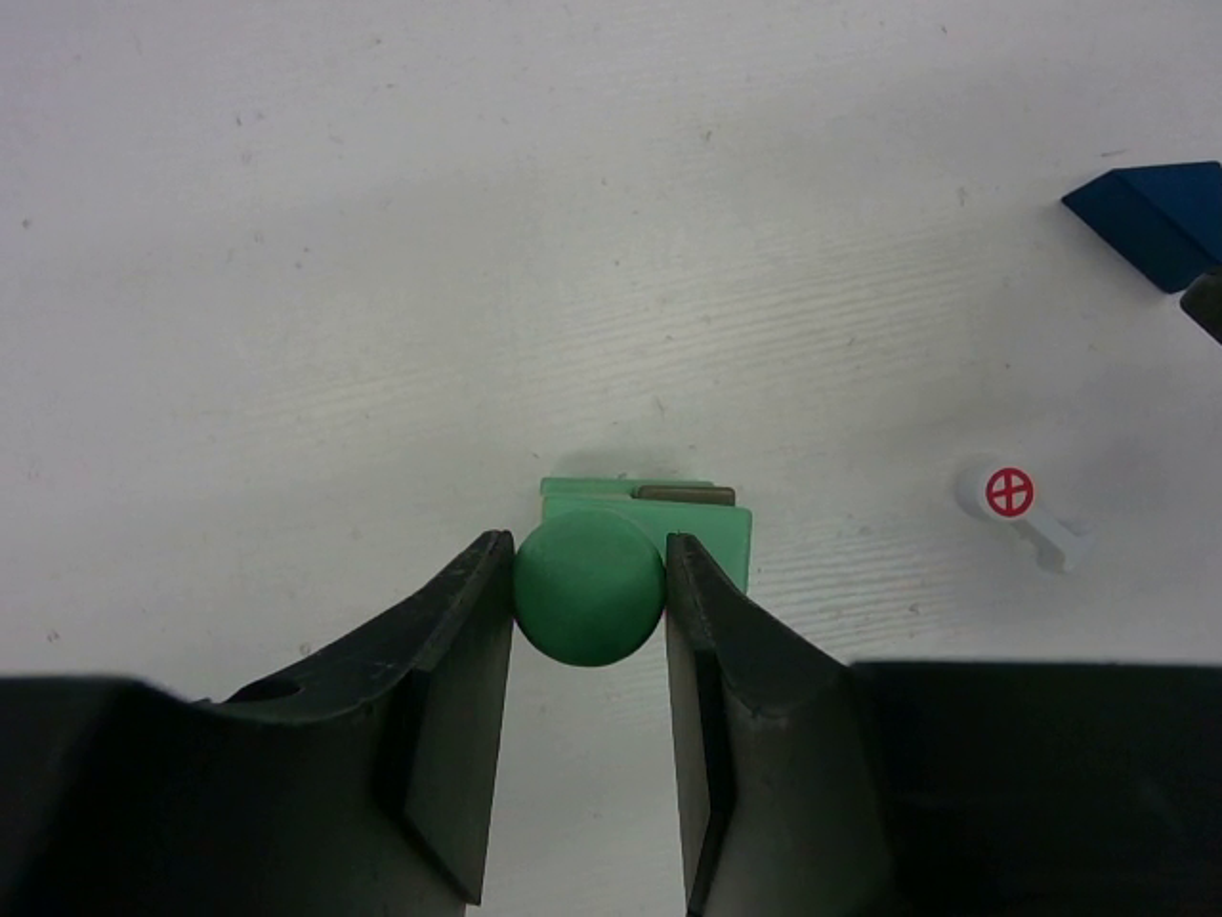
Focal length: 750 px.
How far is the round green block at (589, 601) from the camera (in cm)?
13.6
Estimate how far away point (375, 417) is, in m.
0.27
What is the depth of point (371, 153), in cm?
27.5
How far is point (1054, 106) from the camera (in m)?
0.29
